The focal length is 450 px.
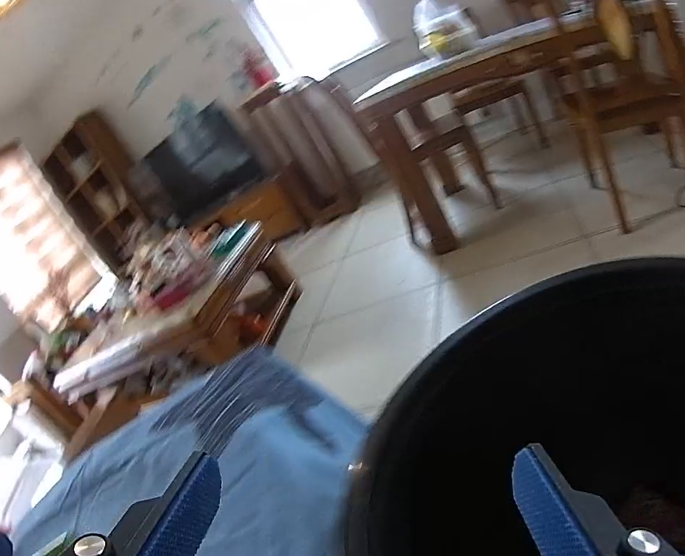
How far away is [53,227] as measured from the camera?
12.309 ft

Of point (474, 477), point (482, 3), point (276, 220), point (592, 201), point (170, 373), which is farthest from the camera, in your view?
point (276, 220)

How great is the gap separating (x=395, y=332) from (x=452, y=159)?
4.900 feet

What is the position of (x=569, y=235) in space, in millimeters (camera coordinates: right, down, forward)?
(864, -187, 1568)

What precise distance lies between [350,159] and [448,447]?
327.9cm

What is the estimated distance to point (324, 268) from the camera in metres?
2.55

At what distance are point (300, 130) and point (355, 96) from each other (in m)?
0.51

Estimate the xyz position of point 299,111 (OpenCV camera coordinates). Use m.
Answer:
(-0.309, -1.181, 3.002)

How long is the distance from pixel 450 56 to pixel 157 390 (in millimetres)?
2152

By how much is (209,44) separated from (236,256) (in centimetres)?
221.2

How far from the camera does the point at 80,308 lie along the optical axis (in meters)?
3.53

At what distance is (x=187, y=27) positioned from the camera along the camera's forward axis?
3133 millimetres

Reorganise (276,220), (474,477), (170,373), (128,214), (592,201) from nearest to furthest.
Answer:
(474,477)
(592,201)
(170,373)
(276,220)
(128,214)

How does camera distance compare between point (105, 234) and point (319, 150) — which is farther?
point (105, 234)

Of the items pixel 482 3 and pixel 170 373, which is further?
pixel 482 3

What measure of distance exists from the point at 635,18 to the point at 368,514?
1561 millimetres

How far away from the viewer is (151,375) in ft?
7.54

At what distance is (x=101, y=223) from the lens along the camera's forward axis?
158.75 inches

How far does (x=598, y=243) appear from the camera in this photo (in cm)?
142.4

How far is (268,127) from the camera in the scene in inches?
123.46

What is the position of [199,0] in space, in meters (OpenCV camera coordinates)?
(-1.162, -2.284, 2.989)

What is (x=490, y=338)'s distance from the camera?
0.25 meters
